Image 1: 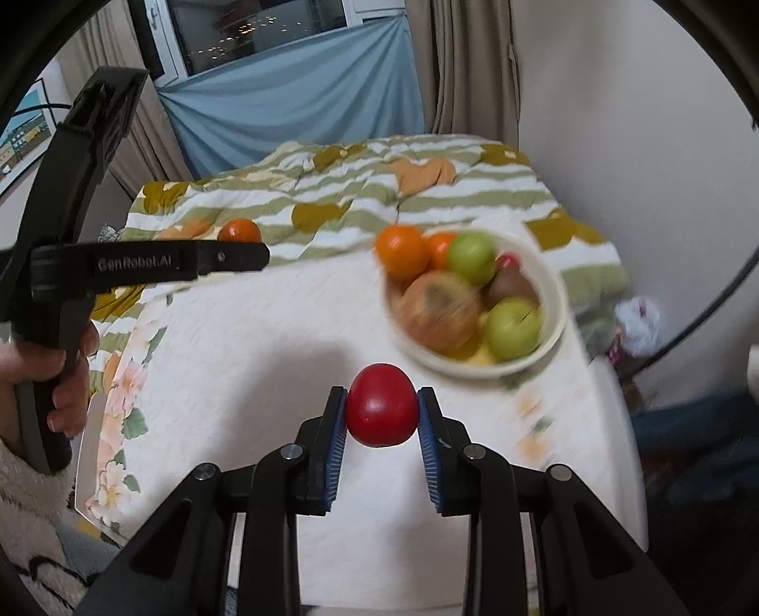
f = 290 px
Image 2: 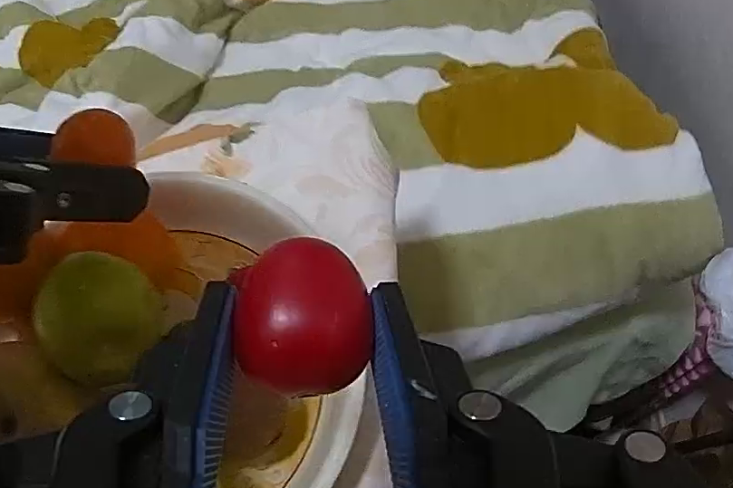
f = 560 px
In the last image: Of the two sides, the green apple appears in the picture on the left.
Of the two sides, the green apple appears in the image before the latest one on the right.
